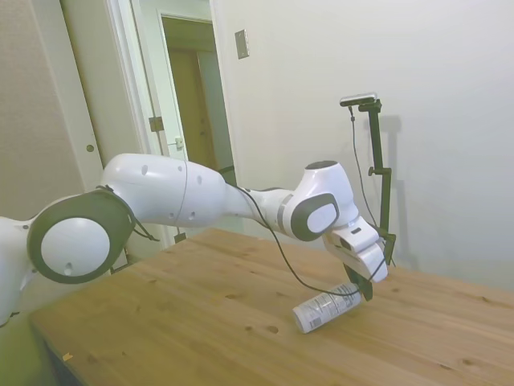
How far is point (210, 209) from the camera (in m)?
0.490
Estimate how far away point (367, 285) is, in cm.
71.6
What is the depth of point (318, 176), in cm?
61.8
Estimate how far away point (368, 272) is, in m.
0.626
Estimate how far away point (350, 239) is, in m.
0.631
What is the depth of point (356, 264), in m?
0.674
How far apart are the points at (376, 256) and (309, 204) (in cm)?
17.3
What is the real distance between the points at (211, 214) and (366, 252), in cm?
32.3
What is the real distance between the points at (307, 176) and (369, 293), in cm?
32.3
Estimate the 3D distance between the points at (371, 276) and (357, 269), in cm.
5.5
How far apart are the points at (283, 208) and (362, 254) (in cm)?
18.0
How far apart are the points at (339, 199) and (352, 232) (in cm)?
7.4
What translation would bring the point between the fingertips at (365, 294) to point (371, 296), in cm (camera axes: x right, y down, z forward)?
0.6, -0.3, -2.0
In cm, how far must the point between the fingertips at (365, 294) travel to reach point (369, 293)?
2.7
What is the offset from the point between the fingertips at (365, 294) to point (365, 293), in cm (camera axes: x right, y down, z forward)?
-1.0, -1.2, -3.0
